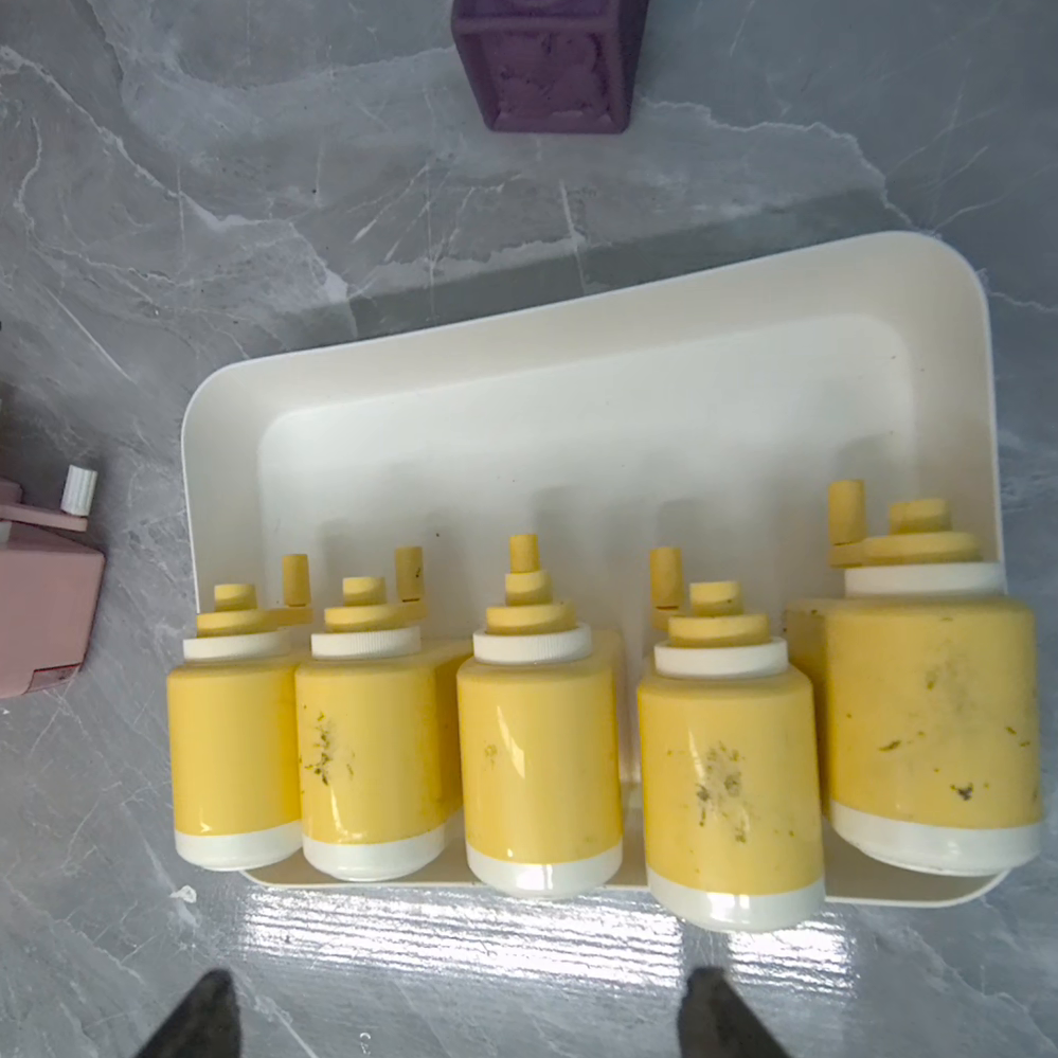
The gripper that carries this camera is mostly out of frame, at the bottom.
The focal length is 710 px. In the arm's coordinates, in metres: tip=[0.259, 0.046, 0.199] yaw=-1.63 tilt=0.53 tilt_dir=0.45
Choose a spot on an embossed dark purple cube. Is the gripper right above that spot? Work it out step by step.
Embossed dark purple cube: pixel (549, 54)
Going straight down, the gripper lands at: (570, 797)
Offset right in the picture ≈ -0.014 m
Offset up in the picture ≈ 0.220 m
Picture right, in the arm's axes = (cos(yaw), sin(yaw)) = (cos(-1.63), sin(-1.63)) = (-0.059, -0.998)
Picture up, in the arm's axes = (-sin(yaw), cos(yaw)) = (0.998, -0.059)
Move = offset right × picture right + offset up × picture up = -0.014 × (-0.059, -0.998) + 0.220 × (0.998, -0.059) = (0.220, 0.001) m
New position = tip + move = (0.259, 0.046) + (0.220, 0.001) = (0.479, 0.047) m
Length of the move = √(0.220² + 0.001²) = 0.220 m
Lined up (within 0.02 m)? 0.220 ≥ 0.02, so no
